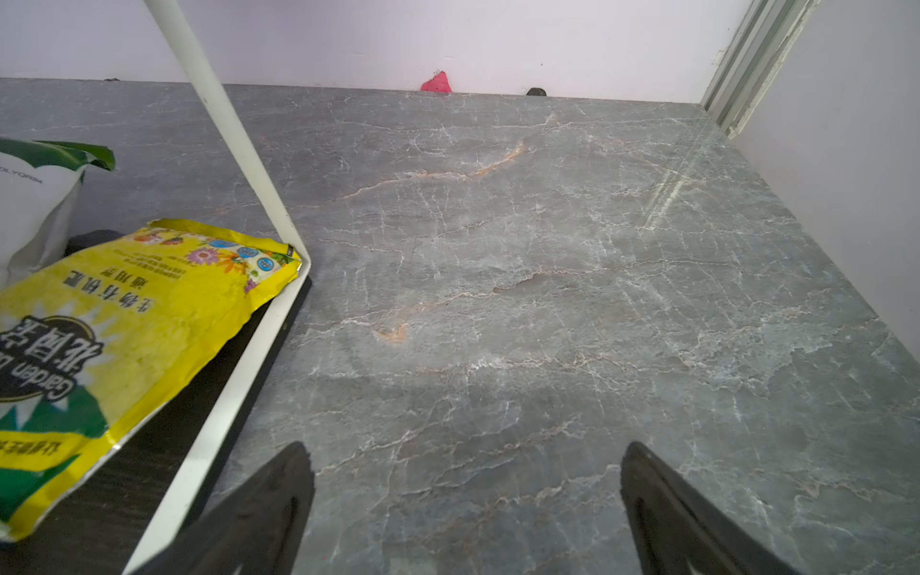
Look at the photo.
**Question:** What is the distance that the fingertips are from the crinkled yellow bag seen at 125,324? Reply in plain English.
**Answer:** Straight-line range from the fingertips to the crinkled yellow bag seen at 125,324: 16.3 centimeters.

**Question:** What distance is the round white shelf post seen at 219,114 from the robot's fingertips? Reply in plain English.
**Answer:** Distance from the fingertips to the round white shelf post seen at 219,114: 15.9 centimeters.

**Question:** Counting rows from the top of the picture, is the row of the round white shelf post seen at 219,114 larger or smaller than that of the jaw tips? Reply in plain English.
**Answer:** The row number is smaller for the round white shelf post seen at 219,114.

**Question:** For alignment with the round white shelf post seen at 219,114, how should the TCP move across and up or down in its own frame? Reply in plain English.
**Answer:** The sideways and vertical offset from the gripper's axis to the round white shelf post seen at 219,114 is 10.3 centimeters left and 8.5 centimeters up.

